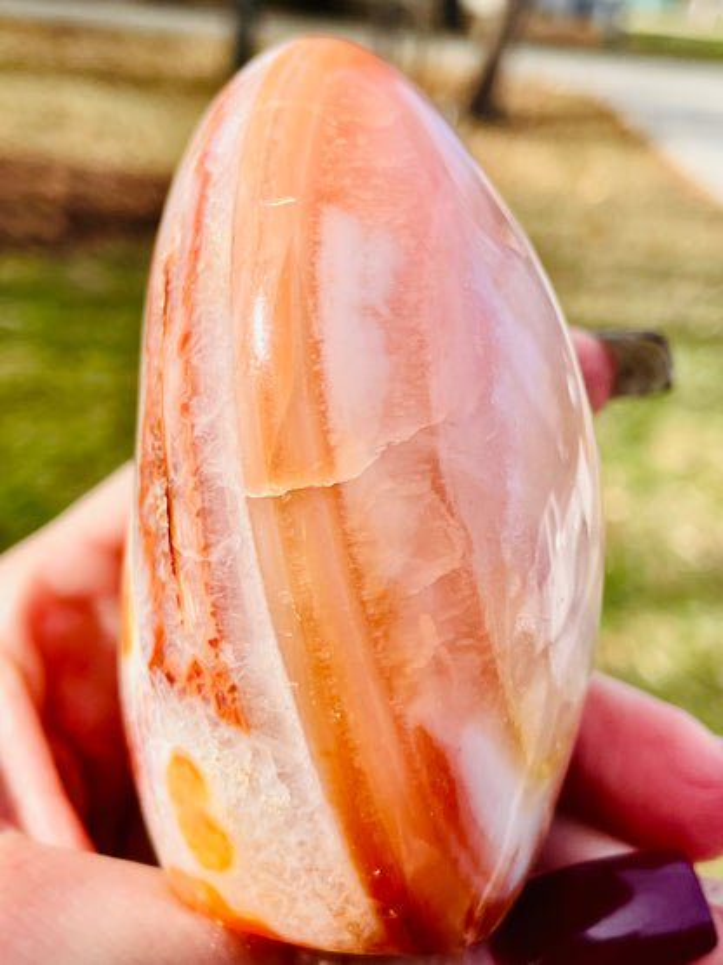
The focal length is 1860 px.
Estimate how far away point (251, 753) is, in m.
0.191
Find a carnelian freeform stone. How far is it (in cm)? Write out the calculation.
Position in the image: (351, 525)
Opposite edges: (338, 46), (365, 950)
Span in pixels = sqrt((365 - 338)^2 + (950 - 46)^2) = 904 px
Physical span ≈ 9.3 cm
Depth = focal length * physical span / span in pixels = 1860 * 9.3 / 904 = 19.1 cm
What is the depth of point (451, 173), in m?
0.202
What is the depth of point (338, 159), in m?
0.196
